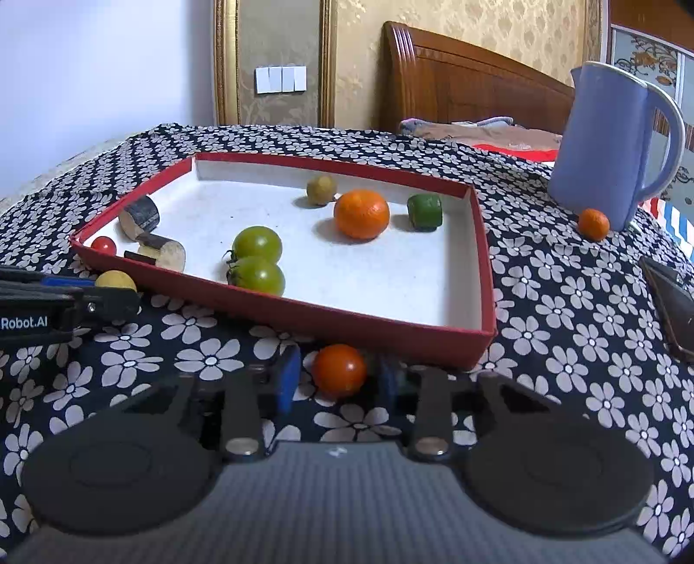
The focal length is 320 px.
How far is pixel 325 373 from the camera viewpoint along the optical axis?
0.15 m

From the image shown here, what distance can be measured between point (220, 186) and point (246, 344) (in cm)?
23.2

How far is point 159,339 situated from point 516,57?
2.06m

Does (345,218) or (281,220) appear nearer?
(345,218)

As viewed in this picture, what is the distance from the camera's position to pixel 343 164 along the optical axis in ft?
1.02

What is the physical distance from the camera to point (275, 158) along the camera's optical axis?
1.074 ft

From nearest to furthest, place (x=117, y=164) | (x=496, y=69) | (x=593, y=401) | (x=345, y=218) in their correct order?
(x=593, y=401) < (x=345, y=218) < (x=117, y=164) < (x=496, y=69)

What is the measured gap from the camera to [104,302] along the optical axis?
0.14 meters

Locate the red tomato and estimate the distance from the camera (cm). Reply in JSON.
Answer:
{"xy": [339, 370], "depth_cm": 14.5}

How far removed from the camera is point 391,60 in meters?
1.07

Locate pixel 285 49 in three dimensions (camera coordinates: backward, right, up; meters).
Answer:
(-0.866, -0.171, 0.745)

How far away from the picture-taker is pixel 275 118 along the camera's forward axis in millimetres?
998

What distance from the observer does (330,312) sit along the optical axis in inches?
6.24

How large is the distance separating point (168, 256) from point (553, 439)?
22.8 cm

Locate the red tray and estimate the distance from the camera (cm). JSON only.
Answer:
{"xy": [390, 327], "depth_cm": 15.5}

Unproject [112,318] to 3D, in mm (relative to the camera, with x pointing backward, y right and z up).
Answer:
(-147, -124, -24)

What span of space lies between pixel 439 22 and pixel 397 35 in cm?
31.5

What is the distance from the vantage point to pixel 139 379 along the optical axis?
0.14m

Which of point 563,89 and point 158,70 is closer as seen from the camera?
point 158,70
